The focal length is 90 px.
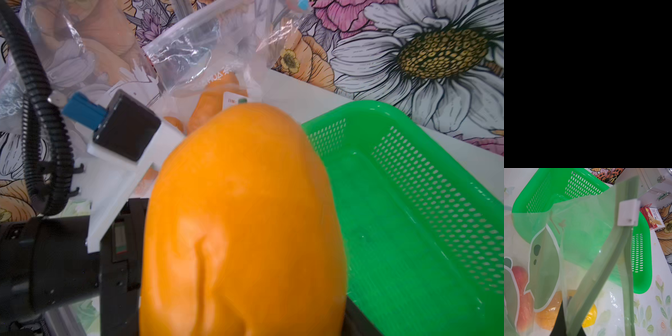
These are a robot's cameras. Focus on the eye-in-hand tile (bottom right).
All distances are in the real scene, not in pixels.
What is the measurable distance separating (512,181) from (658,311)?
27.48 inches

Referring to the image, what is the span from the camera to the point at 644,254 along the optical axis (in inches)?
13.80

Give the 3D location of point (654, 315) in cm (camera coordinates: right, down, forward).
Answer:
(24.6, 22.7, 42.8)

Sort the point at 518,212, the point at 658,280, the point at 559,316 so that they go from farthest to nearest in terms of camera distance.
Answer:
the point at 658,280, the point at 518,212, the point at 559,316

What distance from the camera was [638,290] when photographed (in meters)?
0.28

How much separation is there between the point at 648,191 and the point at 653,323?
1.566ft

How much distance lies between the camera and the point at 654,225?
1.736 feet

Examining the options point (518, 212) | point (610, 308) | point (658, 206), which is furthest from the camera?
point (658, 206)

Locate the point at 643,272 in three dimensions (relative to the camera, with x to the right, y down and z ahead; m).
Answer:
(0.159, 0.056, 0.323)

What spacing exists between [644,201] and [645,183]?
7.8 centimetres

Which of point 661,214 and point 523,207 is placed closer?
point 523,207

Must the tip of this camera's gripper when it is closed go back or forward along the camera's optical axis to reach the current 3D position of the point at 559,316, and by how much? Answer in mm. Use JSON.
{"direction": "back", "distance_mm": 27}

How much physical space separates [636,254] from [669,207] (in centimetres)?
45.0

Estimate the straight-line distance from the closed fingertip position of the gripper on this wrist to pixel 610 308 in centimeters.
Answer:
27.9

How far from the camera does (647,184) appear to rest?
16.62 inches

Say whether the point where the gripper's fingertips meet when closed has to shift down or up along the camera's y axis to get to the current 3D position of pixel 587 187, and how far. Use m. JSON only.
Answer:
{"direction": "up", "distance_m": 0.248}

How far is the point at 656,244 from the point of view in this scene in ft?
1.94

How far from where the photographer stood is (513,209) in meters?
0.15

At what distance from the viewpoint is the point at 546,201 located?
10.85 inches

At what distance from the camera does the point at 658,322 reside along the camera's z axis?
43.1 centimetres

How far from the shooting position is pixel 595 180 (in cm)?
29.7

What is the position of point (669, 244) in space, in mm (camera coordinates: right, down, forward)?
(448, -41, 639)

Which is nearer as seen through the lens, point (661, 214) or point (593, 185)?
point (593, 185)

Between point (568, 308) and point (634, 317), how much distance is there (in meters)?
0.38

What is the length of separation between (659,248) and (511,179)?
0.72 meters

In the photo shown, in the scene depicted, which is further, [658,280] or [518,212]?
[658,280]

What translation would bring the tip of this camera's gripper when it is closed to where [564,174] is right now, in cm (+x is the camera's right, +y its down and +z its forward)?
(-5.4, -27.1, 17.8)
